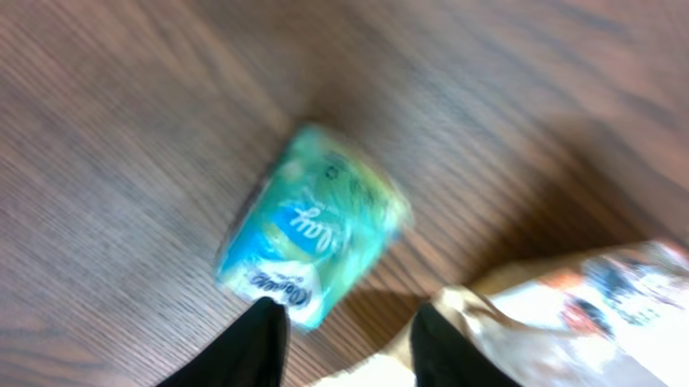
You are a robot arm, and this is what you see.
Prompt: Vertically, in the gripper's view, how far is the packet located at (331, 210) from the jaws' center line?
Response: The up/down move of the end effector in its own frame that lines it up with the packet located at (331, 210) is 0.011 metres up.

Prompt: Does the TCP fall short of the packet located at (331, 210) after 0.02 metres along its heading?
Response: Yes.

Prompt: Which way is the packet located at (331, 210) from the fingertips, left or right, and how far?
Response: Compared with the fingertips, the packet located at (331, 210) sits off to the side by 0.005 metres left.

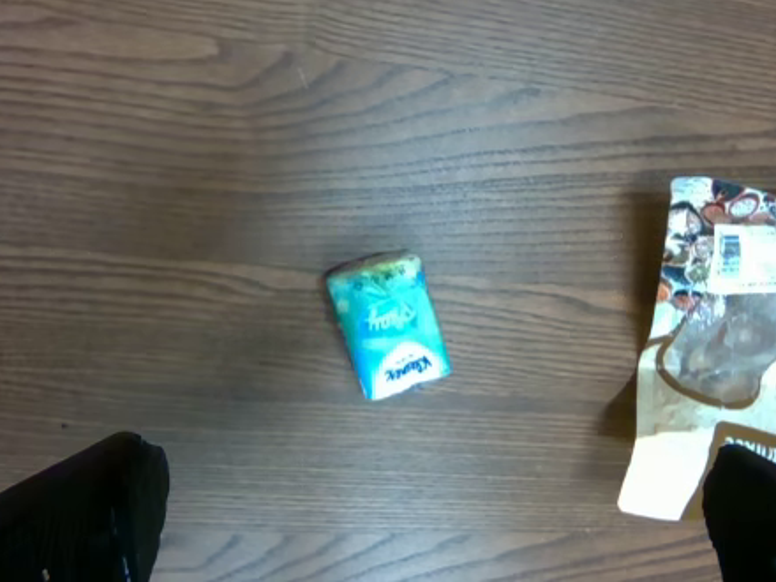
Prompt: Does the TCP fall short of the teal packet located at (380, 293) after 0.32 metres along its heading?
Response: No.

Prompt: Which way is the teal packet located at (380, 293) from the fingertips, left or right, and how far?
Response: Compared with the fingertips, the teal packet located at (380, 293) sits off to the side by 0.028 metres left.

